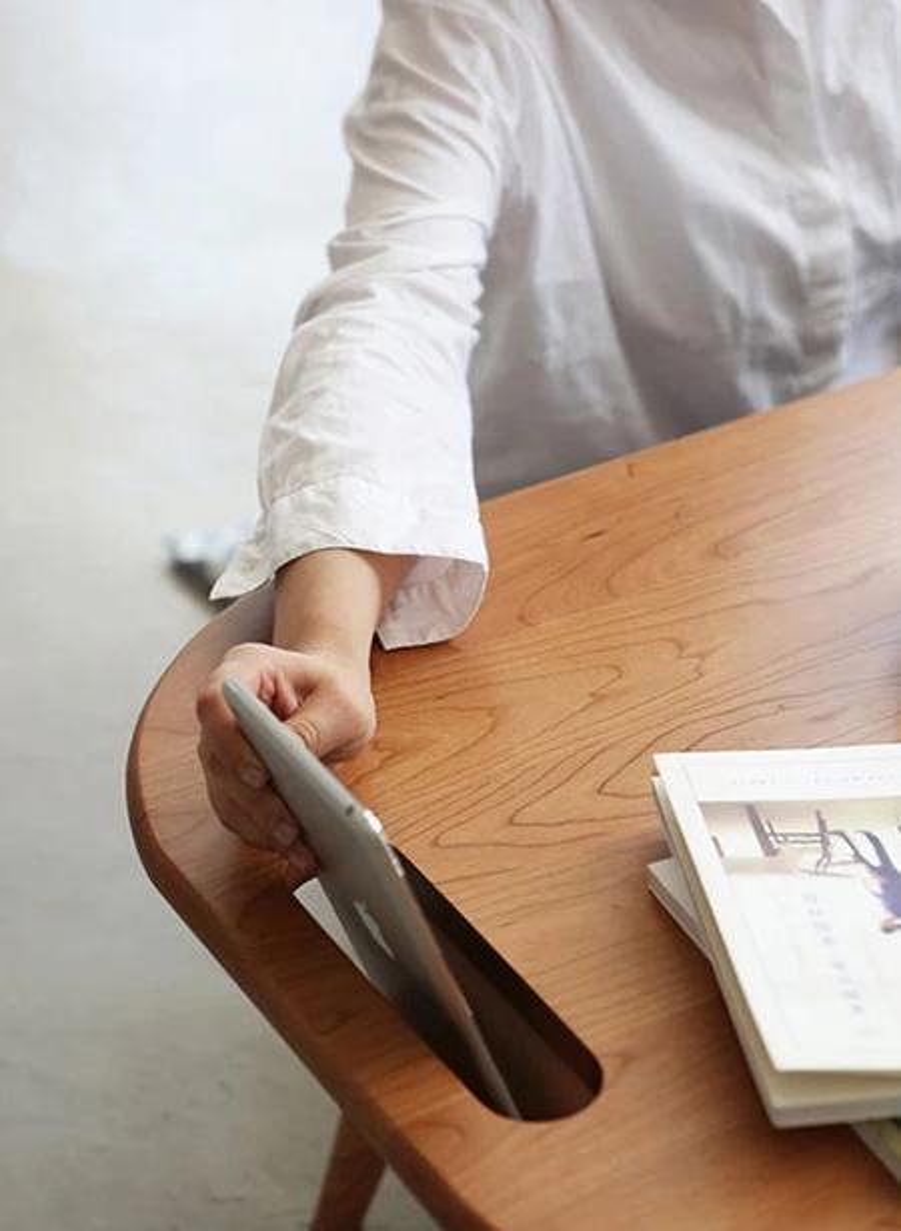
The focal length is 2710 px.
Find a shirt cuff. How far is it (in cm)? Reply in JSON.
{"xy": [383, 533], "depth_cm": 123.9}
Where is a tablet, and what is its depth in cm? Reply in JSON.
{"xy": [375, 901], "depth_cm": 101.3}
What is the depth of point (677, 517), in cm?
133.5
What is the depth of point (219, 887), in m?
1.115
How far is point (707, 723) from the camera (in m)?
1.175
